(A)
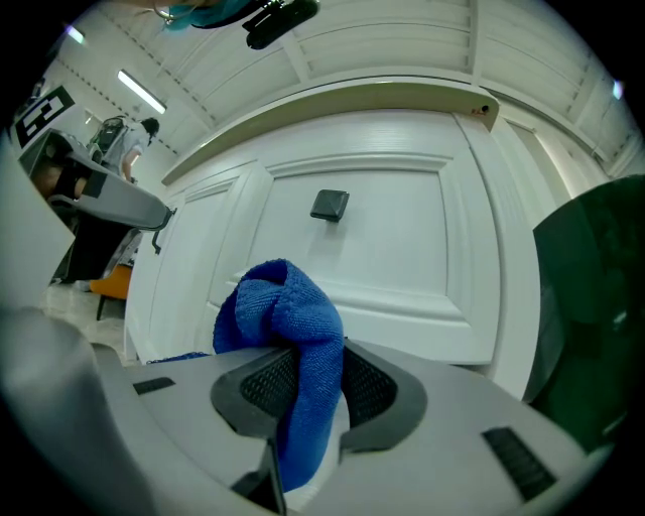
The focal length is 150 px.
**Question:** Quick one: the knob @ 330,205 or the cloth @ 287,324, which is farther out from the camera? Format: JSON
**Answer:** {"estimate": "knob"}

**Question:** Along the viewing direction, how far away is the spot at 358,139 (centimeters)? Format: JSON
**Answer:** {"estimate_cm": 15.7}

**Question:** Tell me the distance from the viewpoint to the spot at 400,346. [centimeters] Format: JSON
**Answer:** {"estimate_cm": 9.4}

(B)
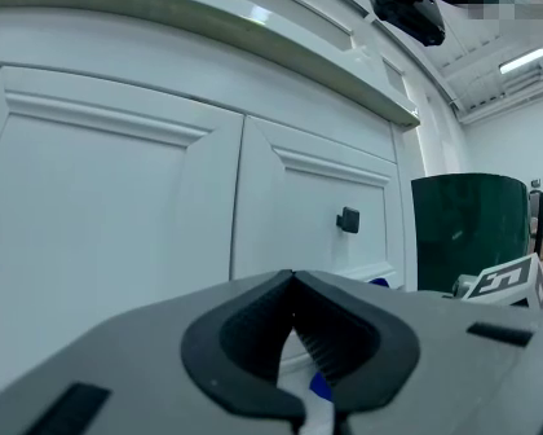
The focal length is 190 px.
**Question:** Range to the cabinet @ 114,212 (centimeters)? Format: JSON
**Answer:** {"estimate_cm": 14.2}

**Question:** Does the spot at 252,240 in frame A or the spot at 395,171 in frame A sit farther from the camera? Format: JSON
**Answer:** {"estimate": "spot at 252,240 in frame A"}

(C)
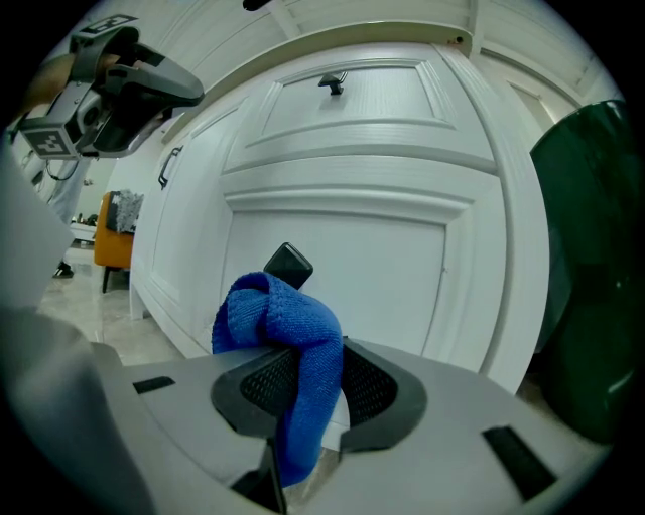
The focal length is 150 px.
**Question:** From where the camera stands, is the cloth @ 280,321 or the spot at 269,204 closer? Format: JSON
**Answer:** {"estimate": "cloth @ 280,321"}

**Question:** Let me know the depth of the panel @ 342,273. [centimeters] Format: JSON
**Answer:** {"estimate_cm": 10.8}

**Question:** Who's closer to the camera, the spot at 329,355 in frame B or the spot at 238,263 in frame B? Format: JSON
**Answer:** {"estimate": "spot at 329,355 in frame B"}

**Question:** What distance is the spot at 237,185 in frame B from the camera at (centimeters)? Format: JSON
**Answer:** {"estimate_cm": 18.4}

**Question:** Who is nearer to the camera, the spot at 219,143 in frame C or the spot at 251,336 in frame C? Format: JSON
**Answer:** {"estimate": "spot at 251,336 in frame C"}

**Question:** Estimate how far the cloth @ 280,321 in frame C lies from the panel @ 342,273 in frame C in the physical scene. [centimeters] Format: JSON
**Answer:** {"estimate_cm": 5.5}

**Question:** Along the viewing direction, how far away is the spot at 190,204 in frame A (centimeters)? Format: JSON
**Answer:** {"estimate_cm": 27.2}

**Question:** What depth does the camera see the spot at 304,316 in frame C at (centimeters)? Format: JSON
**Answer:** {"estimate_cm": 7.8}

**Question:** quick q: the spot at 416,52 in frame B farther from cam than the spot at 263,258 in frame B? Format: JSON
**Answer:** {"estimate": true}

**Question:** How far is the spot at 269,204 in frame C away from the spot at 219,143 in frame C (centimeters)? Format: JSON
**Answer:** {"estimate_cm": 20.4}

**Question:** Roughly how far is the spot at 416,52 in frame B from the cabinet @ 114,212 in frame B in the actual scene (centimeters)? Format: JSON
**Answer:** {"estimate_cm": 338.8}

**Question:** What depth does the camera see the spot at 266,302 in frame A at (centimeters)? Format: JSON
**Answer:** {"estimate_cm": 7.8}

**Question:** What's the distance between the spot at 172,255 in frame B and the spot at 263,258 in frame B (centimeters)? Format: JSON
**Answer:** {"estimate_cm": 8.2}

